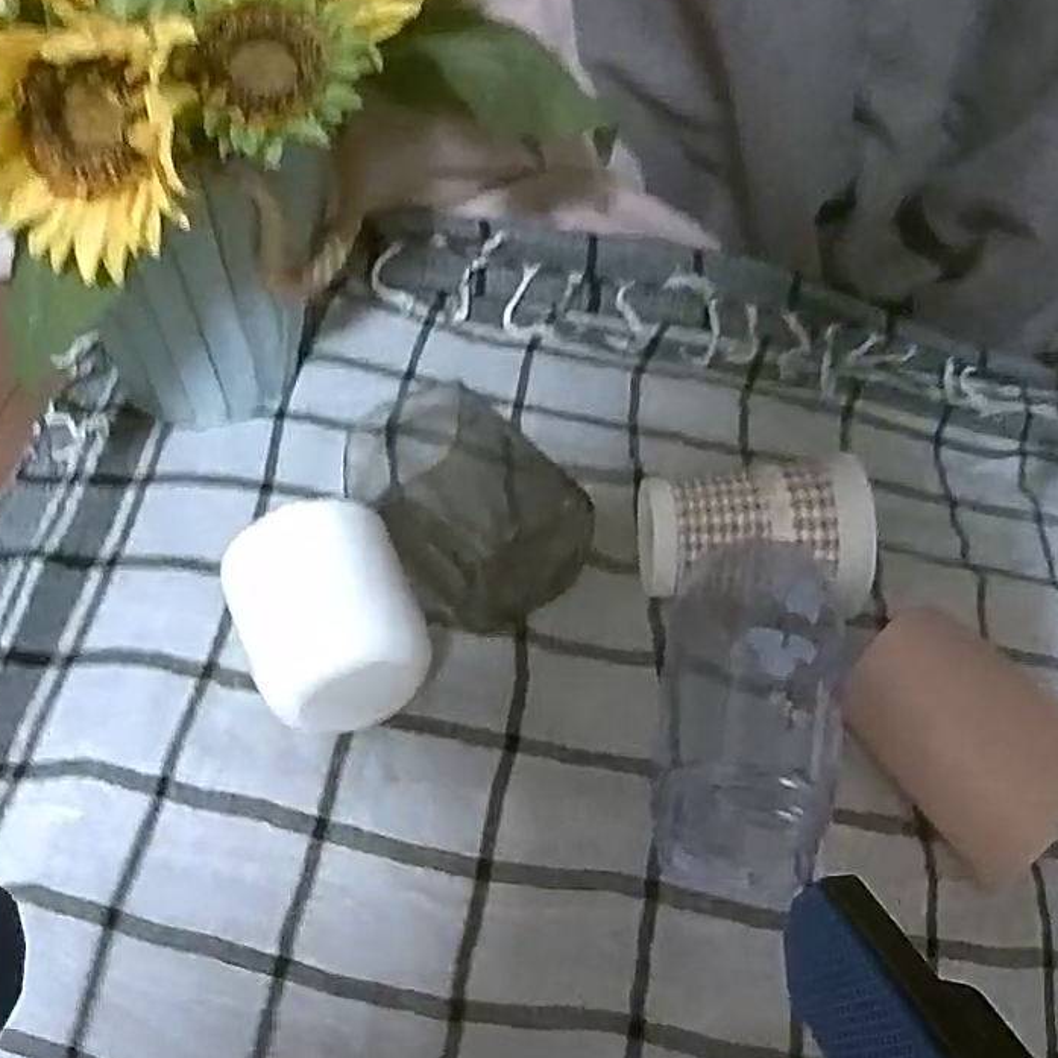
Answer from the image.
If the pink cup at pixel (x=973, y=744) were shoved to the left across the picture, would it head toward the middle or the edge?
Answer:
The middle.
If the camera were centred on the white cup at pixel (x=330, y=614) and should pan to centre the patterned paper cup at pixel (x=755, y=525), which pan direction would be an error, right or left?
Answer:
Left.
